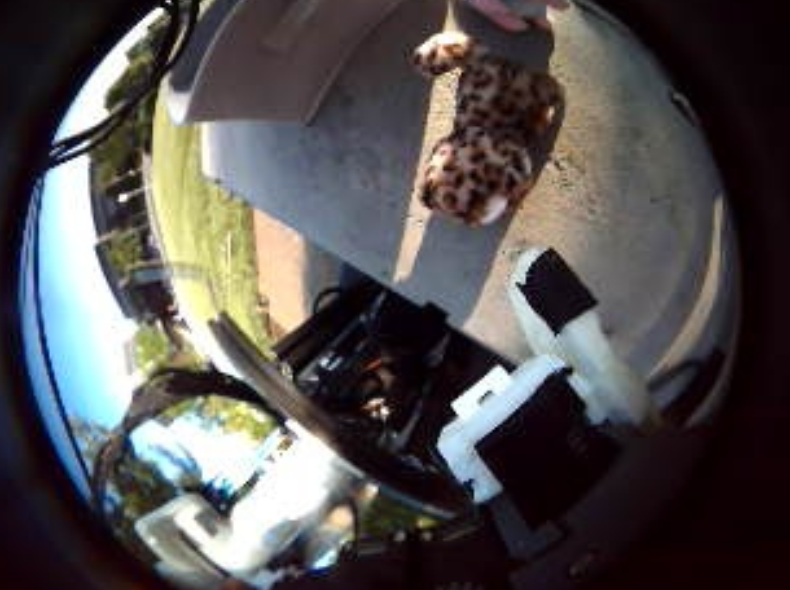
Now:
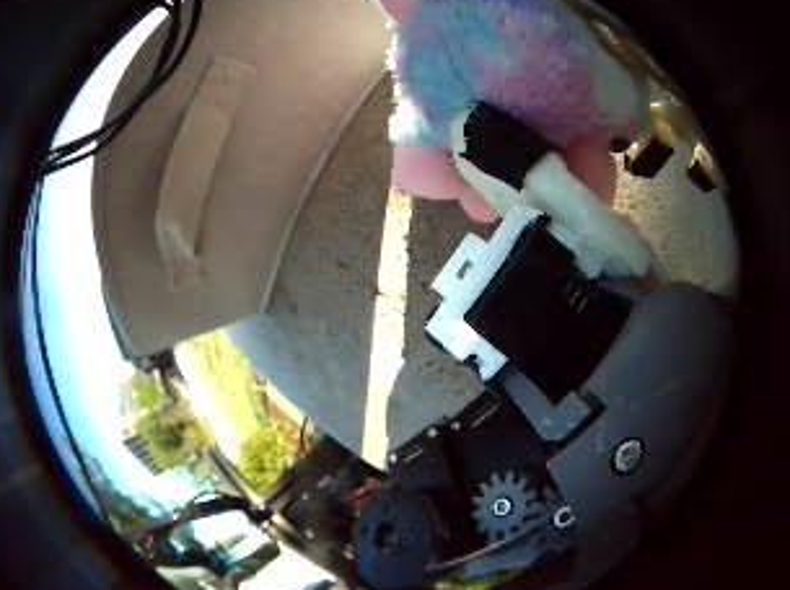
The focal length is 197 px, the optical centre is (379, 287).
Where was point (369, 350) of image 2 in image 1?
[425, 112]
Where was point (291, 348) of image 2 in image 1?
[334, 149]
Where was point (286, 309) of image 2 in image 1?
[338, 108]
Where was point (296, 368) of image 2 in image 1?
[335, 175]
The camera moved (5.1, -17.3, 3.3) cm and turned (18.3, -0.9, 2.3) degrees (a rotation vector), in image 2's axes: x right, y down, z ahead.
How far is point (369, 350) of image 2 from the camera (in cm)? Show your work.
Match in image 1: (425, 112)
Lens distortion: too large to triangulate
Estimated depth ≈ 16.4 cm
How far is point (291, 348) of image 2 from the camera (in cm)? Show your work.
Match in image 1: (334, 149)
Lens distortion: too large to triangulate
Estimated depth ≈ 22.9 cm
